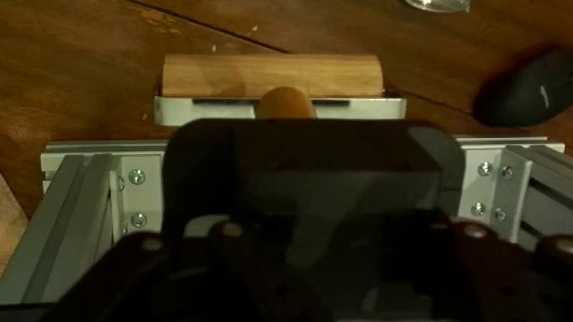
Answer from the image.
Question: Find the real distance, not the image one, between the surface at (271, 50) and the surface at (157, 228). Measure in centimetres. Tell me briefly.
Answer: Around 18.7 centimeters.

Question: am i right that the surface at (241, 135) is further from camera than the surface at (157, 228)
(yes/no)
Answer: no

Question: How far from the surface at (563, 292) is the surface at (70, 128)? Measure in centimetres. Tell me briefly.
Answer: Somewhere around 42.4 centimeters.

Question: For this image, determine the depth of the surface at (563, 292). Measure in centimetres. Answer in a sentence.
Answer: Its depth is about 12.3 centimeters.

Question: Given the surface at (70, 128) and the surface at (15, 294), return the one closer to the camera. Answer in a sentence.
Answer: That would be the surface at (15, 294).

Question: How far back from the lens is the surface at (271, 50)? Measure in centimetres. Answer in a sentence.
Answer: Its depth is about 47.6 centimeters.

Question: How much distance separates the camera from the surface at (360, 9)? Measure in centimetres. Answer in a sentence.
Answer: The depth is 48.3 centimeters.

Question: I want to know how far the surface at (241, 135) is from the surface at (360, 9). Measure in centimetres. Tell me briefly.
Answer: Around 36.2 centimeters.

